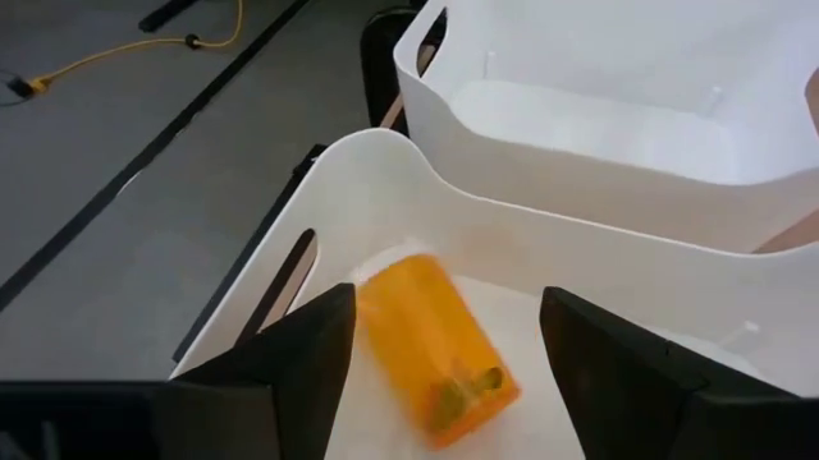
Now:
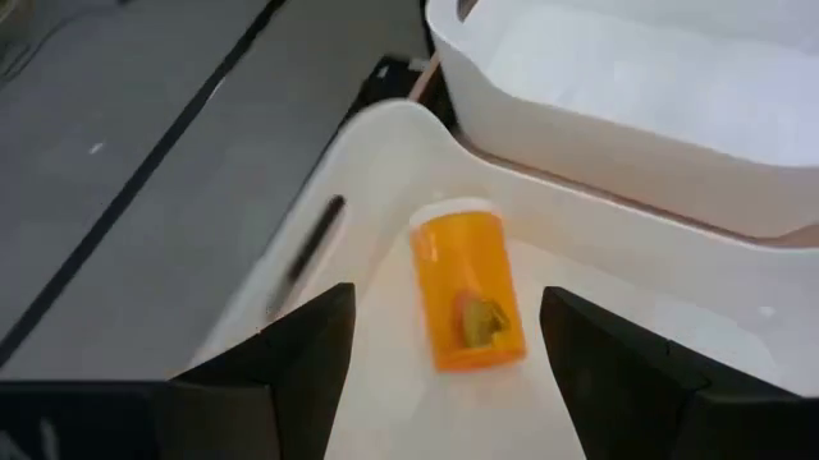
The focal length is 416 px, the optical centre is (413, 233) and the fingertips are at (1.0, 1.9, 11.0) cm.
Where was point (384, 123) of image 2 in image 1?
[359, 148]
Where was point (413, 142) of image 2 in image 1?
[387, 170]
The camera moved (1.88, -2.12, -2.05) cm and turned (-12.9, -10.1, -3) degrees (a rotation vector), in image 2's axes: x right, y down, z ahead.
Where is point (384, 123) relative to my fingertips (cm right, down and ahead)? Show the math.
In image 1: (359, 148)
Lens distortion: small
Corrected for the turn = (359, 148) rotated by (12.9, 10.1, 3) degrees = (439, 44)
Disparity in y = 44 - 123 = -79 px
Pixels from centre = 44 - 233 = -189 px
Depth = (focal length · move down - pixels from centre · move ahead) / disparity = (416 · (-2.12) - (-189) · (-2.05)) / (-79) = (-881.92 - 387.45) / (-79) = -1269.37 / (-79) = 16.1 cm
Right of the camera = (x - centre x) · depth / focal length = (384 - 413) · 16.1 / 416 = -1.1 cm
Down from the camera = (y - centre y) · depth / focal length = (123 - 233) · 16.1 / 416 = -4.3 cm
Offset = (right, down, depth) - fingertips = (-1.1, -4.3, 16.1) - (1.0, 1.9, 11.0) = (-2.1, -6.2, 5.1) cm
Would closing now pinch that exact spot? no
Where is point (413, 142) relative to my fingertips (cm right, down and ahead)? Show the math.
In image 1: (387, 170)
Lens distortion: small
Corrected for the turn = (387, 170) rotated by (12.9, 10.1, 3) degrees = (468, 69)
Disparity in y = 69 - 142 = -73 px
Pixels from centre = 69 - 233 = -164 px
Depth = (focal length · move down - pixels from centre · move ahead) / disparity = (416 · (-2.12) - (-164) · (-2.05)) / (-73) = (-881.92 - 336.2) / (-73) = -1218.12 / (-73) = 16.7 cm
Right of the camera = (x - centre x) · depth / focal length = (413 - 413) · 16.7 / 416 = 0.0 cm
Down from the camera = (y - centre y) · depth / focal length = (142 - 233) · 16.7 / 416 = -3.7 cm
Offset = (right, down, depth) - fingertips = (0.0, -3.7, 16.7) - (1.0, 1.9, 11.0) = (-1.0, -5.6, 5.7) cm
Would closing now pinch that exact spot? no
